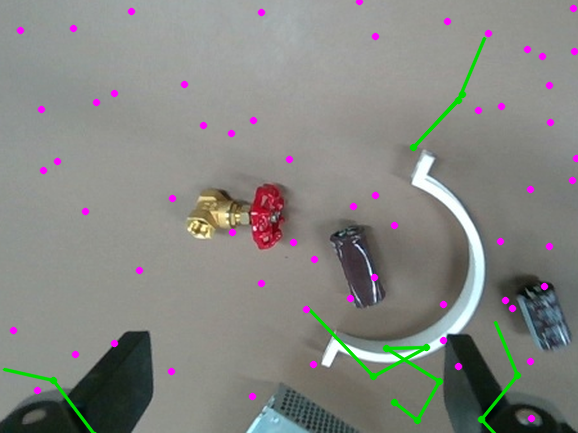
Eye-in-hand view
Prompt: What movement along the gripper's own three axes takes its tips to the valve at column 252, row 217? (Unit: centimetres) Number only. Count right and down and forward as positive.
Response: [-4.8, -0.9, +21.6]

